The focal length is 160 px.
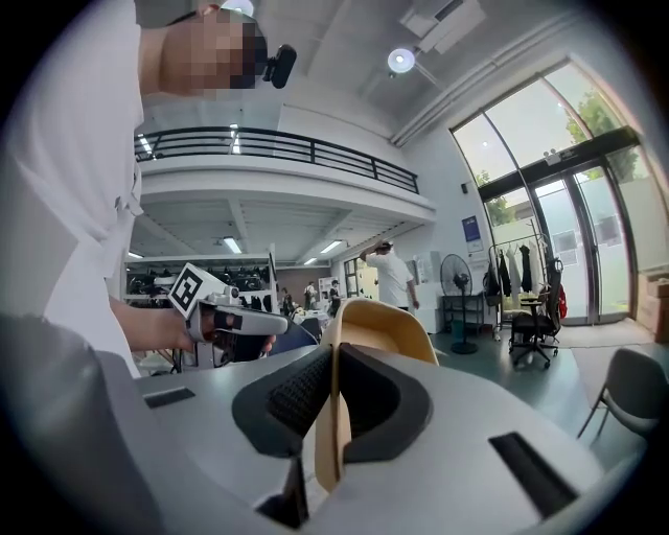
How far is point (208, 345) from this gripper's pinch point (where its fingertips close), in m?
0.18

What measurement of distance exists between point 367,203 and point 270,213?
1.81 metres

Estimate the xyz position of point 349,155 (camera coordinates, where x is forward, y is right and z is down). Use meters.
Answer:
(2.797, 0.288, -2.270)

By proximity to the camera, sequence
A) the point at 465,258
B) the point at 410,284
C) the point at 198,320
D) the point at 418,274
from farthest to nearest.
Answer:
the point at 418,274 > the point at 465,258 > the point at 410,284 > the point at 198,320

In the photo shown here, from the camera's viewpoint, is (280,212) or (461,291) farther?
(280,212)

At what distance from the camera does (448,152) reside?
2.68m

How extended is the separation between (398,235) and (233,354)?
457.2 centimetres

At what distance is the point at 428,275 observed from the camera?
313.8cm

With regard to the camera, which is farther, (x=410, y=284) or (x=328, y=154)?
(x=328, y=154)

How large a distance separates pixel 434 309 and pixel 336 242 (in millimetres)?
2784

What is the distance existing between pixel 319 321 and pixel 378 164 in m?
3.85

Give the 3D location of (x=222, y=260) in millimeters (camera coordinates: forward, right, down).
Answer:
(1720, -1401, -87)

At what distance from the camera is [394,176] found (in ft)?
10.76

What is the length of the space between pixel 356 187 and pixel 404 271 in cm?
152.1

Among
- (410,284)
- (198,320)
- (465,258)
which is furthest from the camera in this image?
(465,258)

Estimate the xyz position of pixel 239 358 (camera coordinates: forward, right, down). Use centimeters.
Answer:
(20.3, -14.7, 14.1)

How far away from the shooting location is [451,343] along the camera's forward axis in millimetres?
2170

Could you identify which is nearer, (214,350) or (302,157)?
(214,350)

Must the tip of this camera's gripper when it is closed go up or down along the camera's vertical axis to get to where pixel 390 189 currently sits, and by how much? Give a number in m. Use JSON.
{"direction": "up", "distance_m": 1.461}

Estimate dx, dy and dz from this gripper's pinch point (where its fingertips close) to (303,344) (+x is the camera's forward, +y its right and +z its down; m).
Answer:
(1.210, -0.275, 0.629)

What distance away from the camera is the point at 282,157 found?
2247 mm

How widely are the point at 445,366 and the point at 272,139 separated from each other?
13.989 feet

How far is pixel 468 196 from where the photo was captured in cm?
249.1

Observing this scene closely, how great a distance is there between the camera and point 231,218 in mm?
2832

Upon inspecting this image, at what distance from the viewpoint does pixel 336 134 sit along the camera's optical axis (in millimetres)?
2884

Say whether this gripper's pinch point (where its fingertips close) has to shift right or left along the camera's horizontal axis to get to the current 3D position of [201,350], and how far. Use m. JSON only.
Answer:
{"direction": "left", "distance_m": 0.179}

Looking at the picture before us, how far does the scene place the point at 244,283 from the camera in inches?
65.00
